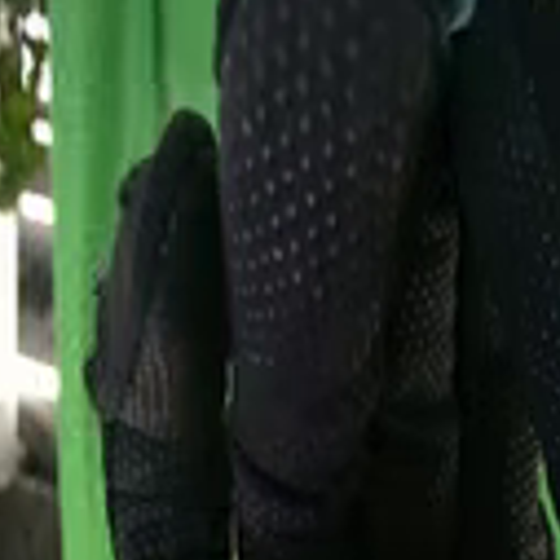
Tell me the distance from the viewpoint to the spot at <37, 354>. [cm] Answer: 365.9
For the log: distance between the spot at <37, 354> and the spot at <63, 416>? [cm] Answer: 249.3
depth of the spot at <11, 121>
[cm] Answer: 275.5
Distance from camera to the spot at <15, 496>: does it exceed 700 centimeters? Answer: no
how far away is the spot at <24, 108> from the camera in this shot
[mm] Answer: 2755
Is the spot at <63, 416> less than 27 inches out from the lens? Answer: no
